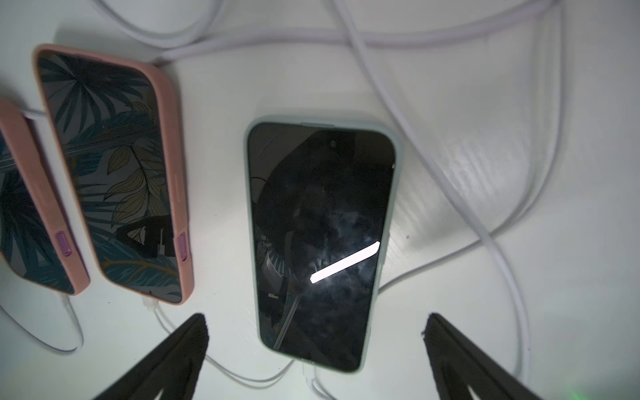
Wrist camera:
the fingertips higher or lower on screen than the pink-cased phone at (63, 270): Lower.
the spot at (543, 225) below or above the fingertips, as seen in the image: Above.
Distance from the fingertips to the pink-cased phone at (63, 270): 22 centimeters.
